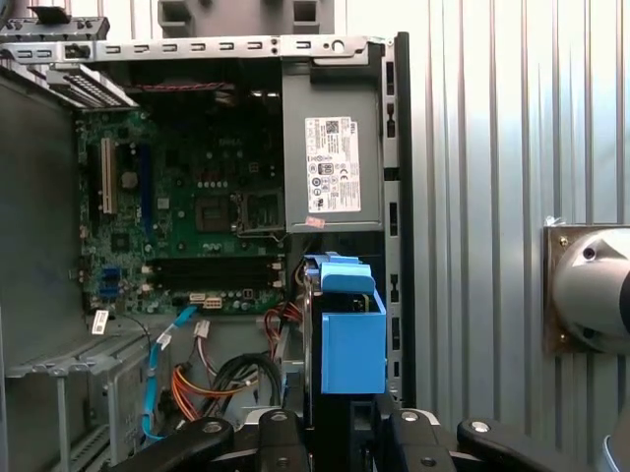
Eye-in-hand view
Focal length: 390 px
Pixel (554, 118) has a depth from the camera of 48 cm.
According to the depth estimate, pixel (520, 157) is 48 cm from the camera.
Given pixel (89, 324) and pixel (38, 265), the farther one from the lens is pixel (89, 324).
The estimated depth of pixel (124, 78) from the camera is 31 cm.
